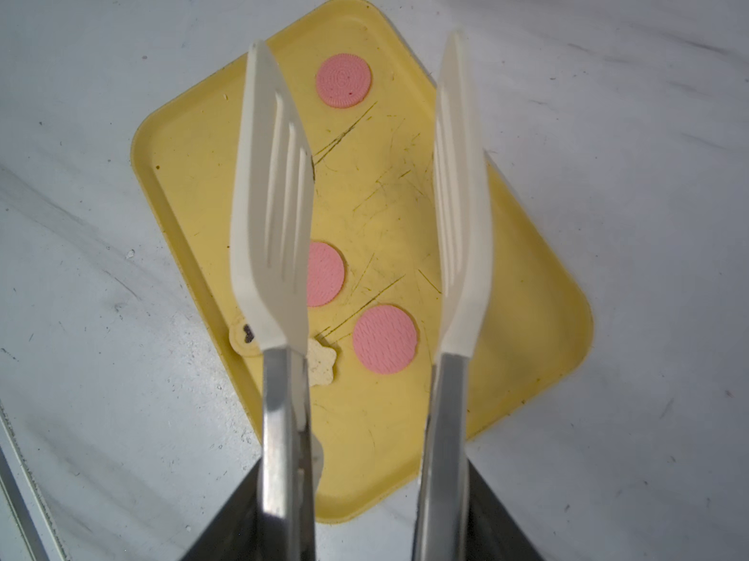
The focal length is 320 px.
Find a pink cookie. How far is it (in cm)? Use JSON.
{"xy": [386, 331], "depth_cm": 21.8}
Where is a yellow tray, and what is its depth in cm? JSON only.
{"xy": [373, 140], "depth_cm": 24.3}
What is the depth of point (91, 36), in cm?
28.5
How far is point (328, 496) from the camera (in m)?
0.206
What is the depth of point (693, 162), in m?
0.223
